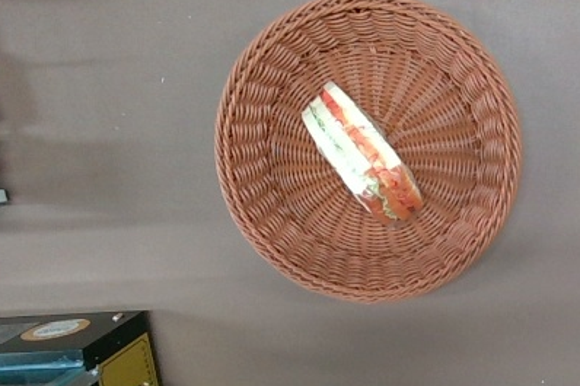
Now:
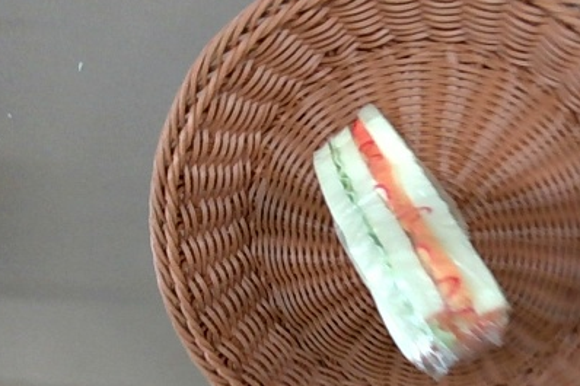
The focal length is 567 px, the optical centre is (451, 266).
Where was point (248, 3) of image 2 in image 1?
[257, 32]
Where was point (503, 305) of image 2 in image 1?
[401, 165]
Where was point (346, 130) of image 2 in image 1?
[318, 97]
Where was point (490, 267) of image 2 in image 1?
[409, 167]
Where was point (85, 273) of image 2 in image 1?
[172, 205]
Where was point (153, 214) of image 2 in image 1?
[217, 153]
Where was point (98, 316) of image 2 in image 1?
[182, 232]
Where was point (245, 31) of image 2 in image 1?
[258, 47]
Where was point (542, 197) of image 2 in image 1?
[435, 124]
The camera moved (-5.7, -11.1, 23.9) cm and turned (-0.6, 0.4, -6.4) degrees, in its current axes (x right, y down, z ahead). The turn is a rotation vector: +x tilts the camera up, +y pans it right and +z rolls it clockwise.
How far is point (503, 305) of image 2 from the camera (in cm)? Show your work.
Same point in image 1: (401, 165)
Lens distortion: small
Without the rotation = (401, 165) rotated by (0.6, -0.4, 6.4) degrees = (409, 154)
Parallax in y = 154 - 305 = -151 px
Pixels from centre = 154 - 266 = -112 px
Depth = (focal length · move down - pixels from centre · move ahead) / parallax = (567 · (-11.1) - (-112) · 23.9) / (-151) = (-6293.7 - (-2676.8)) / (-151) = -3616.9 / (-151) = 24.0 cm
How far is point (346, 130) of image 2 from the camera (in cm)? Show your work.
Same point in image 1: (318, 97)
Lens distortion: small
Without the rotation = (318, 97) rotated by (0.6, -0.4, 6.4) degrees = (333, 76)
Parallax in y = 76 - 130 = -54 px
Pixels from centre = 76 - 266 = -190 px
Depth = (focal length · move down - pixels from centre · move ahead) / parallax = (567 · (-11.1) - (-190) · 23.9) / (-54) = (-6293.7 - (-4541)) / (-54) = -1752.7 / (-54) = 32.5 cm
